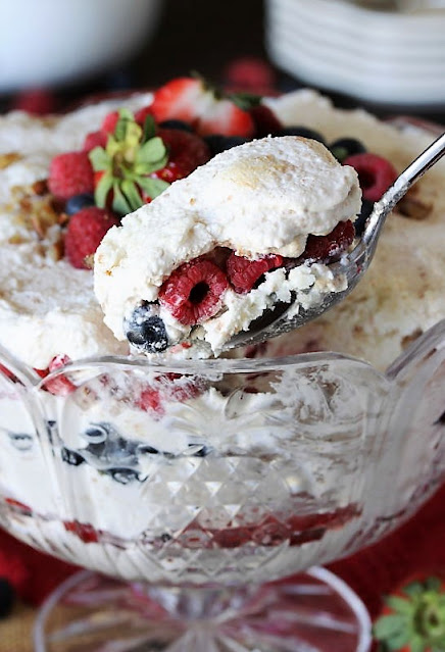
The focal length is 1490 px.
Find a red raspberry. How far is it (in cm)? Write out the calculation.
Pixel: (194, 291)
Edge pixels: (170, 311), (218, 268)
Span in pixels = sqrt((218 - 170)^2 + (311 - 268)^2) = 64 px
Physical span ≈ 1.8 cm
Depth = focal length * physical span / span in pixels = 1490 * 1.8 / 64 = 41.9 cm
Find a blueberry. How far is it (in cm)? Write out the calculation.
Pixel: (146, 329)
Edge pixels: (138, 306), (156, 352)
Span in pixels = sqrt((156 - 138)^2 + (352 - 306)^2) = 49 px
Physical span ≈ 1.4 cm
Depth = focal length * physical span / span in pixels = 1490 * 1.4 / 49 = 42.6 cm
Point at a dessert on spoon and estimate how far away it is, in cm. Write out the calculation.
Pixel: (230, 246)
Edge pixels: (105, 319), (356, 172)
Span in pixels = sqrt((356 - 105)^2 + (319 - 172)^2) = 291 px
Physical span ≈ 8.4 cm
Depth = focal length * physical span / span in pixels = 1490 * 8.4 / 291 = 43.0 cm
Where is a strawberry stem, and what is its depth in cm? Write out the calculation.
Pixel: (129, 164)
Edge pixels: (117, 212), (148, 115)
Span in pixels = sqrt((148 - 117)^2 + (212 - 115)^2) = 102 px
Physical span ≈ 3.4 cm
Depth = focal length * physical span / span in pixels = 1490 * 3.4 / 102 = 49.7 cm
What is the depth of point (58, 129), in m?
0.605
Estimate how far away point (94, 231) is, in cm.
49.3
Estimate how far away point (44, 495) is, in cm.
48.7
